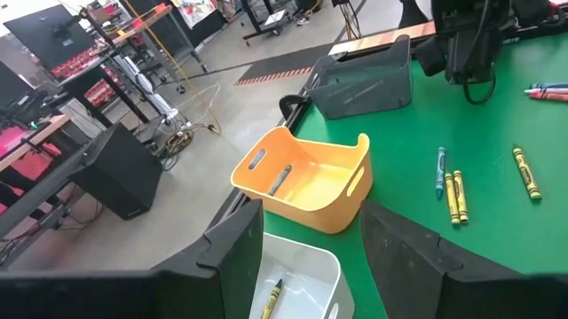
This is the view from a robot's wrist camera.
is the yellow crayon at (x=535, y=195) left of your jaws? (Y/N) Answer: N.
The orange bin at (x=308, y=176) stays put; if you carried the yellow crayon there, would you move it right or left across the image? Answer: Left.
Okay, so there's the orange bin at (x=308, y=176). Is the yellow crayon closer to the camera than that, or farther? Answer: Closer.
